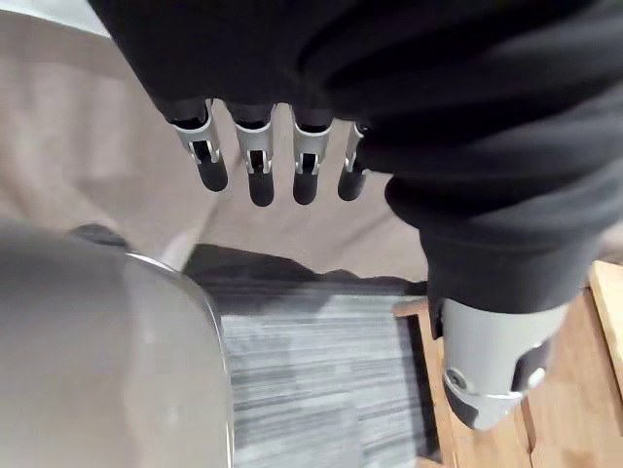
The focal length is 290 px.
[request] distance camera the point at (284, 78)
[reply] 65 mm.
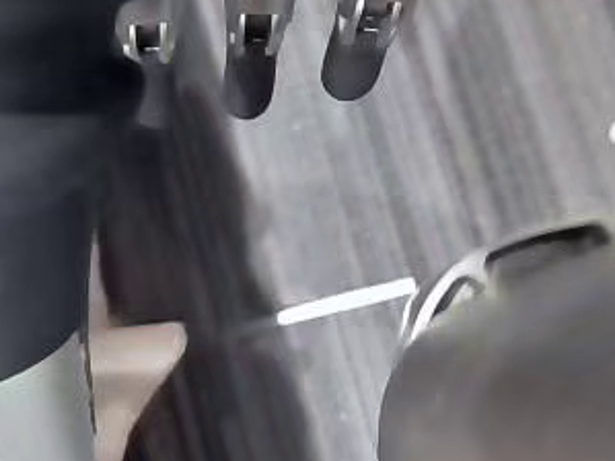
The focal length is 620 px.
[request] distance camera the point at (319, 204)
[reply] 648 mm.
